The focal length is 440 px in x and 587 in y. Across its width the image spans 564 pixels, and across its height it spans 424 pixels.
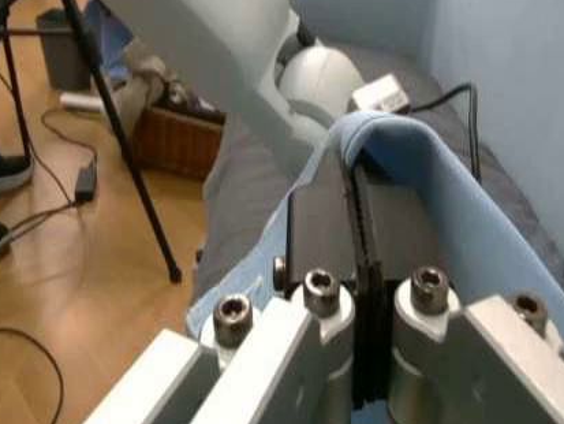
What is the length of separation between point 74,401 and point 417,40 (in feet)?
4.04

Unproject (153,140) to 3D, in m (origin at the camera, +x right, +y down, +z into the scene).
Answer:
(-0.447, -0.190, 1.565)

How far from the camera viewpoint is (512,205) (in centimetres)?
79.8

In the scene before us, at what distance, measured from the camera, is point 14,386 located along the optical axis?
92.7cm

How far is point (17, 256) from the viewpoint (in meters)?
1.19

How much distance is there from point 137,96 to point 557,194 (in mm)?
1223

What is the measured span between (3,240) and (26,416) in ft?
1.50

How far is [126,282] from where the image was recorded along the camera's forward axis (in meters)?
1.17

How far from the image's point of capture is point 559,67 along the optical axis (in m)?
0.80

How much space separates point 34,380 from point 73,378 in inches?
2.80

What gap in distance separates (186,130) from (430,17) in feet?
2.82

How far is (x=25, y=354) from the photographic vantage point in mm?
983

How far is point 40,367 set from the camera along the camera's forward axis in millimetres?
965

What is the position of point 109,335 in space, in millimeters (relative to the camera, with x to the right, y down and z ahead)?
(-393, 210, 1046)

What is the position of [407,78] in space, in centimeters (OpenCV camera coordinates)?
(36.1, -28.8, 125.2)

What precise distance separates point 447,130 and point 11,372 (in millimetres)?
1009

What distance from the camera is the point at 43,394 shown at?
92.0 cm

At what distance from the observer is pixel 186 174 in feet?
5.24
